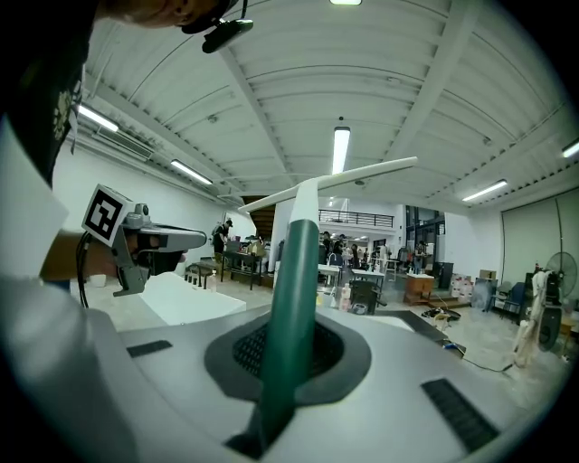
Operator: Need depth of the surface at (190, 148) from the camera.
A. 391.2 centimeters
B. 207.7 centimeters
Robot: B. 207.7 centimeters
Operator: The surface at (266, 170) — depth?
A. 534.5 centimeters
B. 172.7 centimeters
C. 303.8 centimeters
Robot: C. 303.8 centimeters
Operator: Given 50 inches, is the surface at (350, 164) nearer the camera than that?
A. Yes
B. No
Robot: B. No
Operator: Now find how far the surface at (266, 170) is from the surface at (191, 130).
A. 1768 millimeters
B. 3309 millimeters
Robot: A. 1768 millimeters
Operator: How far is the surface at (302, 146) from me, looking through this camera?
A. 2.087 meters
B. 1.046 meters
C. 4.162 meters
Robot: A. 2.087 meters
